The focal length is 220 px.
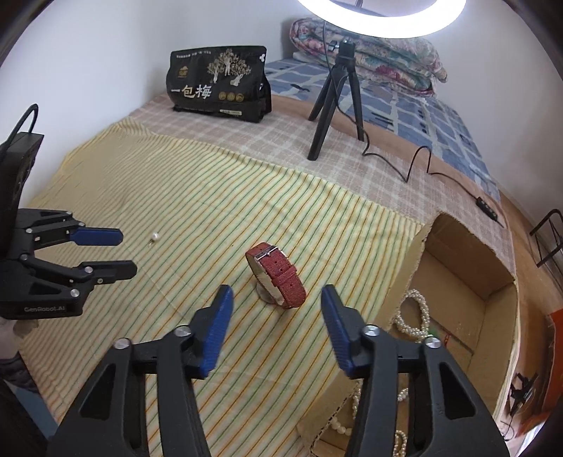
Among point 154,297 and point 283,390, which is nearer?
point 283,390

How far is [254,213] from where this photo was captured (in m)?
0.25

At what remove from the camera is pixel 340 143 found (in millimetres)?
347

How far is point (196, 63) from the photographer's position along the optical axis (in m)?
0.31

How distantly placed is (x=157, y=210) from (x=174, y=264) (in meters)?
0.08

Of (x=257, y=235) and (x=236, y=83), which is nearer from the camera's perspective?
(x=257, y=235)

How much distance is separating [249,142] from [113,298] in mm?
295

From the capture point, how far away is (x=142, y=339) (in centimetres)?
16.0

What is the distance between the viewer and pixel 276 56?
0.80m

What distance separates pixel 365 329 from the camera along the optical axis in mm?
73

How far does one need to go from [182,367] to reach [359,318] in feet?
0.23

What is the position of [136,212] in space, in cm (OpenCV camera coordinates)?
(-18.2, -2.7, 23.8)

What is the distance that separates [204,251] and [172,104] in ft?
1.44

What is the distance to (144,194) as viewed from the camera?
0.26 metres

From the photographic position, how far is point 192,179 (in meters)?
0.27

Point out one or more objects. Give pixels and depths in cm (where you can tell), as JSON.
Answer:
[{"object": "red-strapped watch", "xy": [275, 276], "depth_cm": 15.3}, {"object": "cardboard box", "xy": [468, 253]}]

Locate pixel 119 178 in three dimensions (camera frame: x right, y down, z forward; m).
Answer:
(-0.251, -0.088, 0.270)

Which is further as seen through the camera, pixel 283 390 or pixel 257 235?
pixel 257 235
